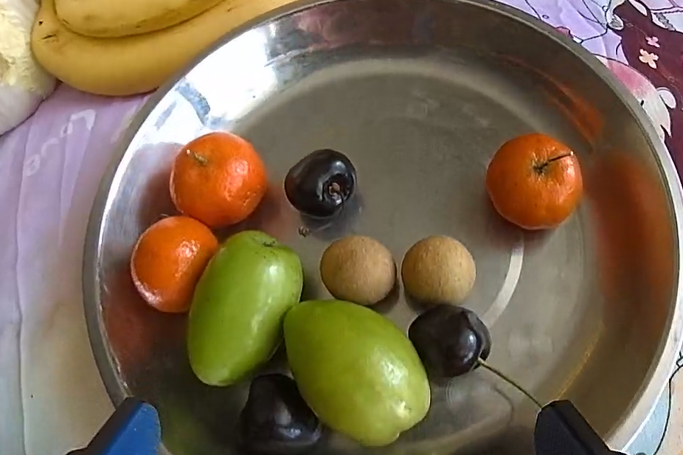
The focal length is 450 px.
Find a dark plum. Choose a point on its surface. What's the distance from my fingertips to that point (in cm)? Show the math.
Where the fingertips would meet: pixel (346, 393), depth ≈ 12.9 cm
Dark plum: pixel (320, 183), depth ≈ 16.9 cm
Ahead = object depth - fingertip depth = 16.9 - 12.9 = 4.0 cm
Right of the fingertips ≈ -1.0 cm
Down from the fingertips ≈ -6.9 cm
Straight-line distance = √(ahead² + right² + down²) = √(4.0² + (-1.0)² + (-6.9)²) = 8.0 cm
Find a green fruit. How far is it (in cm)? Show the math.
Pixel: (251, 282)
Edge pixels: (195, 290), (282, 329)
Size in the image = √((282 - 195)² + (329 - 290)²) = 95 px
Real size ≈ 3.3 cm
Depth = focal length · real size / size in the image = 450 · 3.3 / 95 = 15.6 cm
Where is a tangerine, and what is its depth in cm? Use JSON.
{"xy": [533, 176], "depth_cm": 15.0}
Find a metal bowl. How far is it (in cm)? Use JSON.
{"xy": [414, 82], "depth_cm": 20.4}
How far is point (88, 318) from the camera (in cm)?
15.3
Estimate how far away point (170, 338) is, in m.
0.170
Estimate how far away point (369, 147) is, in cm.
19.7
